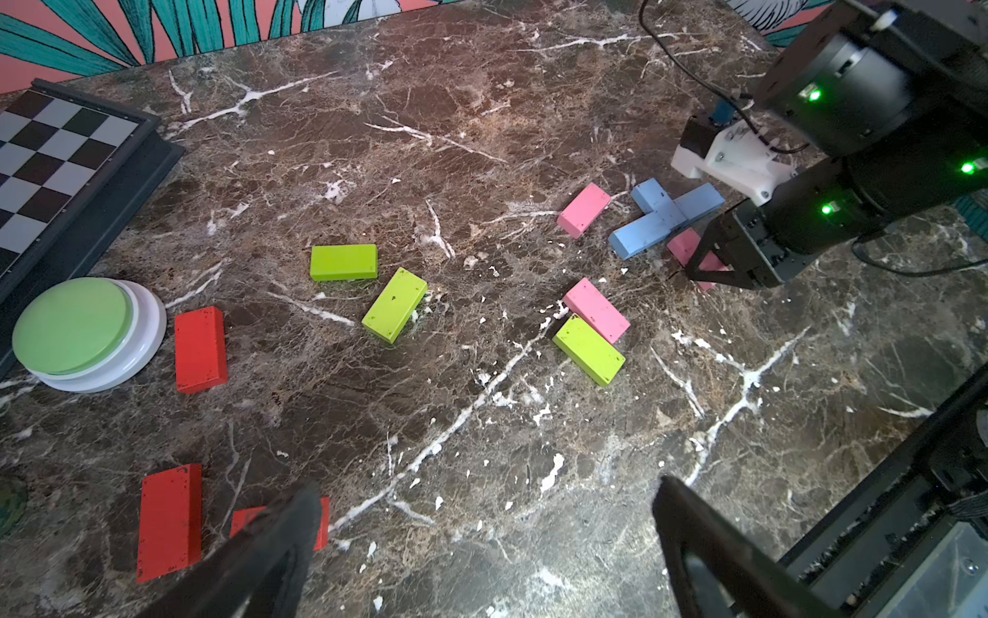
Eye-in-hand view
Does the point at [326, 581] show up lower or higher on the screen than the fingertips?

Lower

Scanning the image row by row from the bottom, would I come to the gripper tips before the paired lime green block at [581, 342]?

Yes

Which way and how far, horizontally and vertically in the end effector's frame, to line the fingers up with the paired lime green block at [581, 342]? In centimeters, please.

Right 8.8 cm, down 8.6 cm

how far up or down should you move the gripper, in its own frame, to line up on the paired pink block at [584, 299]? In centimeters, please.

Down 6.2 cm

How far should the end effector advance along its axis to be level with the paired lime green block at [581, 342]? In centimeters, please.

20.2 cm

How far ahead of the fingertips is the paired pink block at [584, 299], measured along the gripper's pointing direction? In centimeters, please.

23.5 cm

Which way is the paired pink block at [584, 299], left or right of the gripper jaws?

Right

